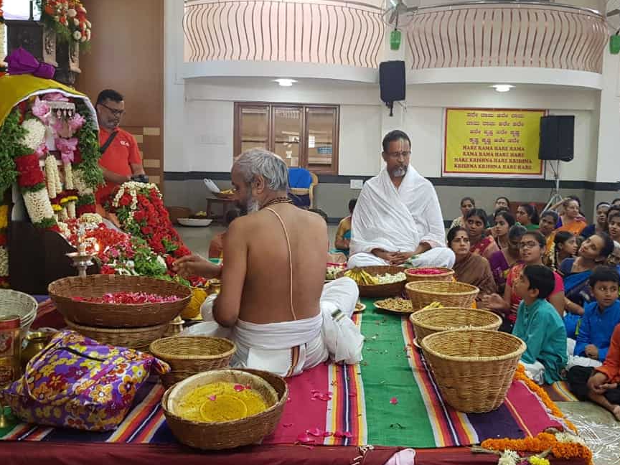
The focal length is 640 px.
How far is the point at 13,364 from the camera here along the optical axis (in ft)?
8.19

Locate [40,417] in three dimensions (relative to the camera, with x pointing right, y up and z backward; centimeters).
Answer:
(-91, -63, -225)

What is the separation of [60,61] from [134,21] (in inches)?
165

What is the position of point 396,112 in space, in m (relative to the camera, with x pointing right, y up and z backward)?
(1.55, 2.15, -11.36)

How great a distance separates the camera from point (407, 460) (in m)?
2.12

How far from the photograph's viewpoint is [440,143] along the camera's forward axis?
11.6 m

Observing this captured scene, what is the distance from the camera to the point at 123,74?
437 inches

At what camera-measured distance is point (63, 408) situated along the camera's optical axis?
2206mm

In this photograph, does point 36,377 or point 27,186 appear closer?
point 36,377

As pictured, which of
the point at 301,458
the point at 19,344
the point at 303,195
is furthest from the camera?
the point at 303,195

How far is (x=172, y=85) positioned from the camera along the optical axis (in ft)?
37.0

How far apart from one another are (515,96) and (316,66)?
3.78 m

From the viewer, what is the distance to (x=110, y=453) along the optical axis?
7.05ft

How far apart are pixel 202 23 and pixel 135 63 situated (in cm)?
134

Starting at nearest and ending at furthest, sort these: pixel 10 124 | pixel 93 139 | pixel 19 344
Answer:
1. pixel 19 344
2. pixel 10 124
3. pixel 93 139

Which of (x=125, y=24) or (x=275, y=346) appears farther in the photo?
(x=125, y=24)

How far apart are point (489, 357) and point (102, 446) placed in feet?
4.81

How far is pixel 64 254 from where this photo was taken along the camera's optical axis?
390 centimetres

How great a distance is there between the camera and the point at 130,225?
14.5ft

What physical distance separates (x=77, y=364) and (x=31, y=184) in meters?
1.91

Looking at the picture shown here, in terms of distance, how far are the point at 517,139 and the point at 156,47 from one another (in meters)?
6.56

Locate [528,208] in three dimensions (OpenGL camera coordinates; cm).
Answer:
(254, 28, -730)

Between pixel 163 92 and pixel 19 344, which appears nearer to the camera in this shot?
pixel 19 344
